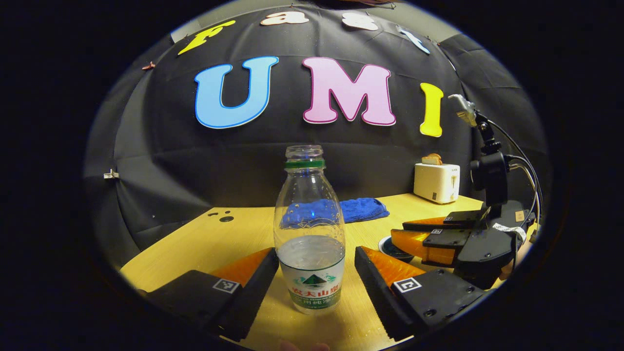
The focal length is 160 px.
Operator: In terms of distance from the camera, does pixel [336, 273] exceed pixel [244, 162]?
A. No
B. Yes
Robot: A
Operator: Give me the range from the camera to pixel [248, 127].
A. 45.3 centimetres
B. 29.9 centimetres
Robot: A
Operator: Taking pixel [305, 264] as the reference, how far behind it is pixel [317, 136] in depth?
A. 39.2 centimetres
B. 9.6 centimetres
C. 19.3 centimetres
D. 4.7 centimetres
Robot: A
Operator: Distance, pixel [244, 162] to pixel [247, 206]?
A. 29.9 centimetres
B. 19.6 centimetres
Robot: B
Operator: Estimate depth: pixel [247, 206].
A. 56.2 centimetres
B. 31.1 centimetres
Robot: A
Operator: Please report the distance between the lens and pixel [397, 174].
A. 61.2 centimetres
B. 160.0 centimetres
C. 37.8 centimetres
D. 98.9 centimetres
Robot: A
